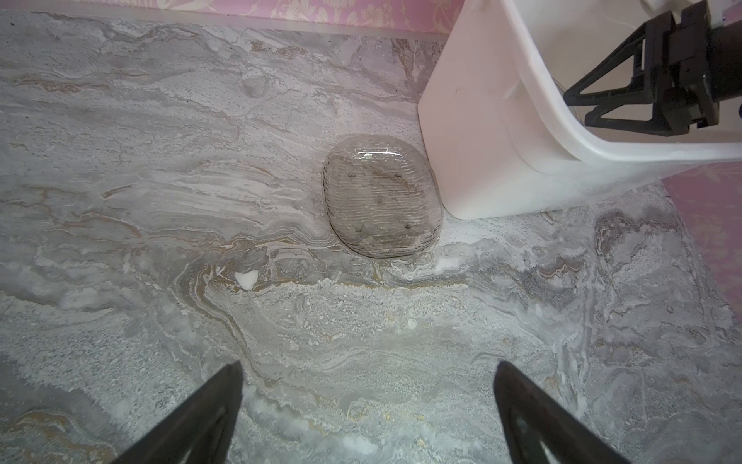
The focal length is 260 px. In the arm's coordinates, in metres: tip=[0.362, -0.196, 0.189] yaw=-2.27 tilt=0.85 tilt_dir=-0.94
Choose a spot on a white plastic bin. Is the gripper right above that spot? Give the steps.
White plastic bin: pixel (516, 158)
Going straight down, the gripper lands at: (317, 348)
Error right in the image ≈ 0.145 m
Error up in the image ≈ 0.141 m
Image right, in the arm's axes = (cos(yaw), sin(yaw)) = (cos(-2.27), sin(-2.27)) = (-0.644, -0.765)
Image up, in the arm's axes = (-sin(yaw), cos(yaw)) = (0.765, -0.644)
Move = error right × image right + error up × image up = 0.145 × (-0.644, -0.765) + 0.141 × (0.765, -0.644) = (0.014, -0.202) m
Goal = tip + move = (0.362, -0.196) + (0.014, -0.202) = (0.376, -0.398) m
Distance to move = √(0.014² + (-0.202)²) = 0.202 m
Lined up (within 0.02 m)? 0.202 ≥ 0.02, so no
